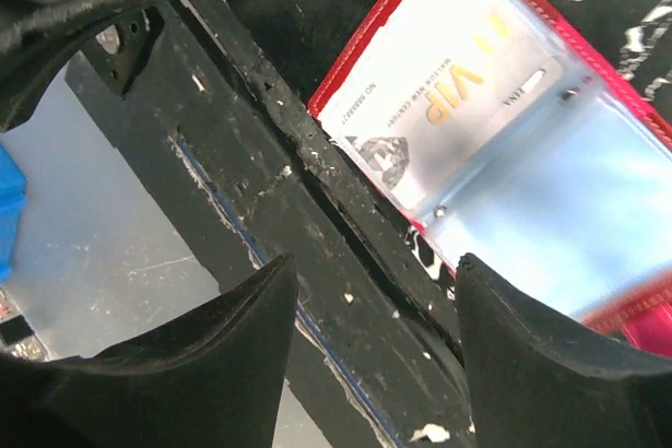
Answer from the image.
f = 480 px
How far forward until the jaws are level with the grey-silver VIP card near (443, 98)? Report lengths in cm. 7 centimeters
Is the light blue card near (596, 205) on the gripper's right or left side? Right
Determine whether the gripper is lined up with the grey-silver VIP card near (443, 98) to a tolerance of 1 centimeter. No
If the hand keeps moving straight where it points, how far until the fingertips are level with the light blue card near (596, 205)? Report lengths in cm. 2 centimeters
